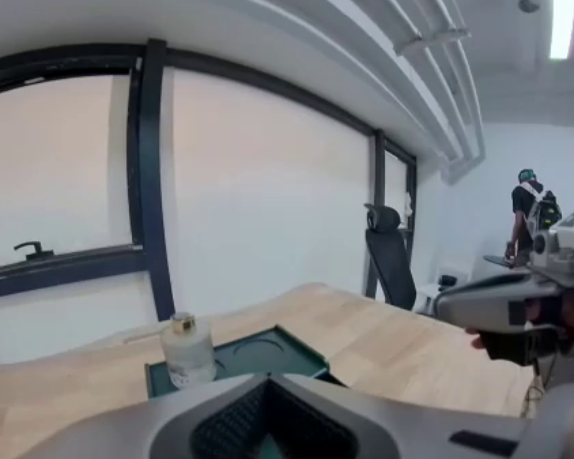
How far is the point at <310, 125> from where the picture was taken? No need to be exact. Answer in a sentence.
The point at <310, 125> appears at a camera distance of 127 cm.

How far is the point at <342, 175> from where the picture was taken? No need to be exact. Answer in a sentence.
The point at <342, 175> appears at a camera distance of 149 cm.

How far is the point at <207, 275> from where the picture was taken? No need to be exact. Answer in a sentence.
The point at <207, 275> appears at a camera distance of 88 cm.

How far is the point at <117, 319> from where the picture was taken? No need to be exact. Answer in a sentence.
The point at <117, 319> appears at a camera distance of 59 cm.

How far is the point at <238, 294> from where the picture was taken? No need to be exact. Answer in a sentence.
The point at <238, 294> appears at a camera distance of 99 cm.

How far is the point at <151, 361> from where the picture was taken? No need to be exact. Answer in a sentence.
The point at <151, 361> appears at a camera distance of 30 cm.

